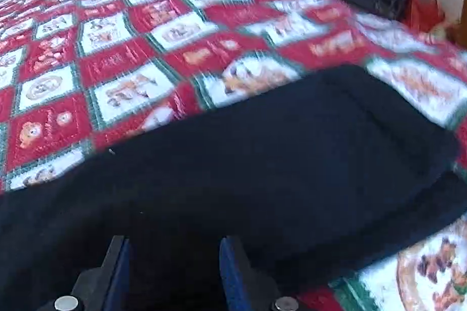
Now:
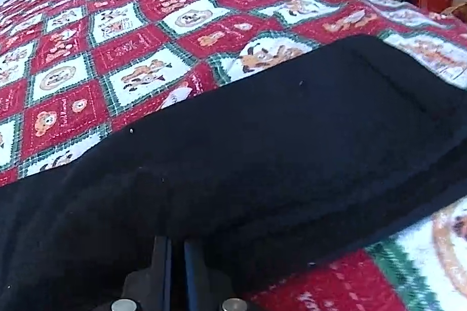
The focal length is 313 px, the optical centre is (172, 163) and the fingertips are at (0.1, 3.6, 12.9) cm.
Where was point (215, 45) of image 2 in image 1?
[199, 63]
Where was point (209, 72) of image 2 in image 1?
[191, 91]
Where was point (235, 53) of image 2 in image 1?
[218, 73]
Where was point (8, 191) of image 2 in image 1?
out of view
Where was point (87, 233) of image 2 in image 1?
[68, 252]
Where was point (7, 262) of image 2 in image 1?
out of view
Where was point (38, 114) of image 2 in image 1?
[23, 125]
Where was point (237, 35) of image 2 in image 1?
[222, 53]
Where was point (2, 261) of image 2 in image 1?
out of view
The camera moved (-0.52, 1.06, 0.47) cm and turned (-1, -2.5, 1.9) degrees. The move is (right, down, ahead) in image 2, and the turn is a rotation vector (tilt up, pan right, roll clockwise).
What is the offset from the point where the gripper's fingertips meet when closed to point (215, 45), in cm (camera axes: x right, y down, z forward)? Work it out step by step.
In image 1: (199, 63)
Lens distortion: too large to triangulate
Depth ≈ 28.7 cm
Right of the camera ≈ 4.2 cm
Down from the camera ≈ -11.4 cm
Offset = (right, down, depth) − fingertips = (4.2, -11.4, 28.7) − (0.1, 3.6, 12.9) = (4.1, -15.0, 15.8) cm
Between the fingers? no
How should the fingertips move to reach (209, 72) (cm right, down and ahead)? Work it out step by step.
In image 1: (191, 91)
Lens distortion: too large to triangulate
Depth ≈ 24.4 cm
Right of the camera ≈ 3.0 cm
Down from the camera ≈ -7.4 cm
Offset = (right, down, depth) − fingertips = (3.0, -7.4, 24.4) − (0.1, 3.6, 12.9) = (2.9, -11.0, 11.5) cm
Between the fingers? no
